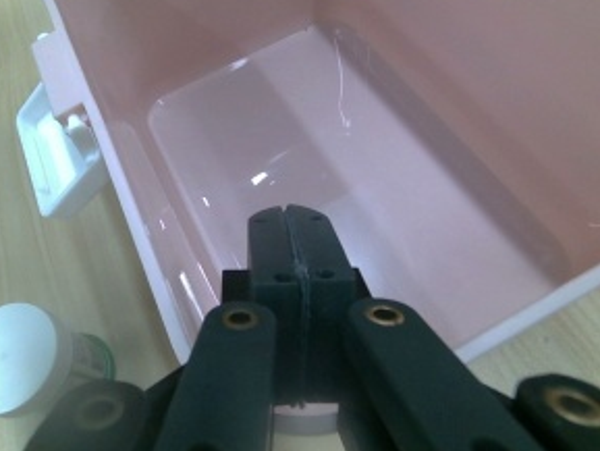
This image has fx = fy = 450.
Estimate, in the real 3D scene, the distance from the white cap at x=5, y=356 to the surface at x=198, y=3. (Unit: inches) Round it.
8 in

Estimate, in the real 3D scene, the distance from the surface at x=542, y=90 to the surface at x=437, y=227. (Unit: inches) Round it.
3 in

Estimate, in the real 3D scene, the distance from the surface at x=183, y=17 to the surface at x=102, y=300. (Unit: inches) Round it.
6 in

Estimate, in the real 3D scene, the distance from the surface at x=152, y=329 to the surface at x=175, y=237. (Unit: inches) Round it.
2 in

